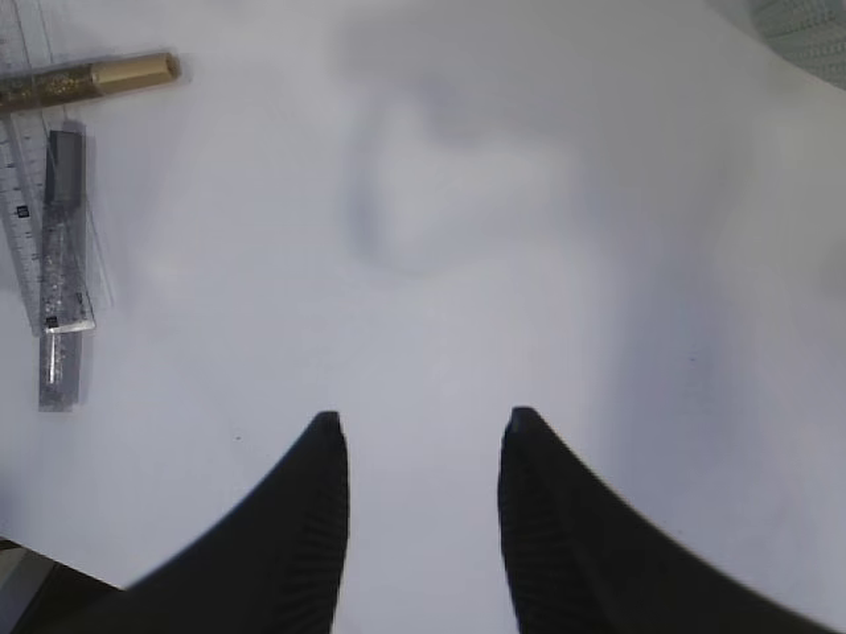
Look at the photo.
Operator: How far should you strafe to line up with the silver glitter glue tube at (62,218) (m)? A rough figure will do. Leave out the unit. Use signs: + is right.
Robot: -0.15
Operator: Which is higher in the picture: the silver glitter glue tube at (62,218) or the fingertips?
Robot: the silver glitter glue tube at (62,218)
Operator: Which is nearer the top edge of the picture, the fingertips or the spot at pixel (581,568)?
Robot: the fingertips
